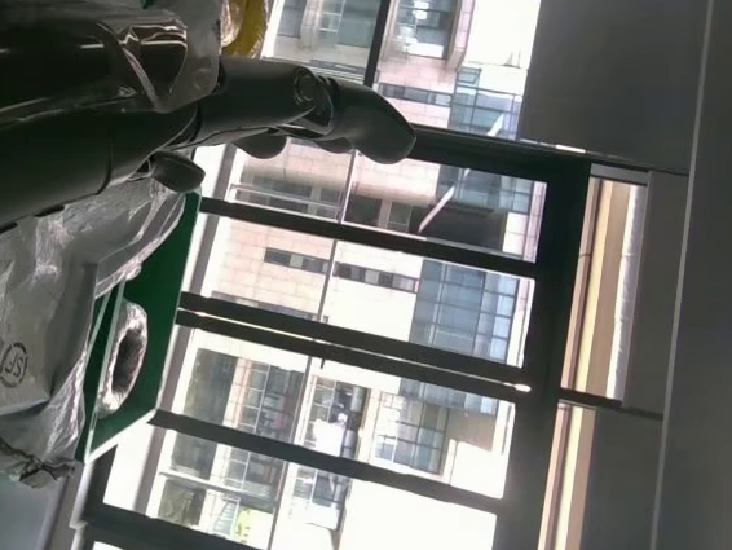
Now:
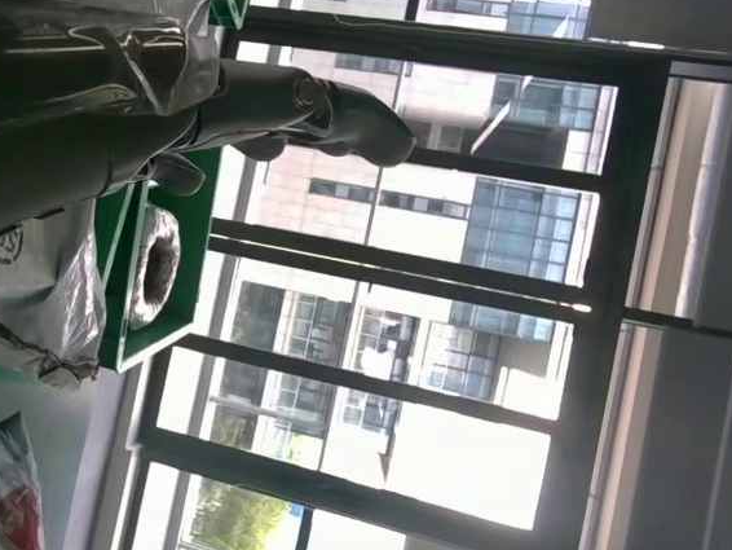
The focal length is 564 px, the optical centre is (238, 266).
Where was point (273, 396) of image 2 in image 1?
[223, 468]
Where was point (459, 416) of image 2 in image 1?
[409, 494]
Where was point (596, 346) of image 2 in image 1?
[536, 425]
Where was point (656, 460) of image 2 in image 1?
[594, 537]
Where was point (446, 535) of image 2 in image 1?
out of view
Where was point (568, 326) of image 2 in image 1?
[510, 405]
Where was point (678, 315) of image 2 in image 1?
[608, 396]
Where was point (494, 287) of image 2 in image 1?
[441, 366]
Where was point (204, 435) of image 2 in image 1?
[151, 511]
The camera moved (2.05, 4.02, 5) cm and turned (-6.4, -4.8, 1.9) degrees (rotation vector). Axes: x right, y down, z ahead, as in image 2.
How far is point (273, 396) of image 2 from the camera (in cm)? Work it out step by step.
Same point in image 1: (223, 468)
Lens distortion: small
Without the rotation = (223, 468) rotated by (6.4, 4.8, -1.9) degrees = (276, 399)
Disparity in x = 276 - 273 = 3 px, too small to triangulate
Estimated depth ≈ 281.7 cm
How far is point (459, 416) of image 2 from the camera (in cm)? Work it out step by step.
Same point in image 1: (409, 494)
Lens distortion: small
Without the rotation = (409, 494) rotated by (6.4, 4.8, -1.9) degrees = (461, 423)
Disparity in y = 423 - 416 = 7 px, too small to triangulate
Estimated depth ≈ 254.8 cm
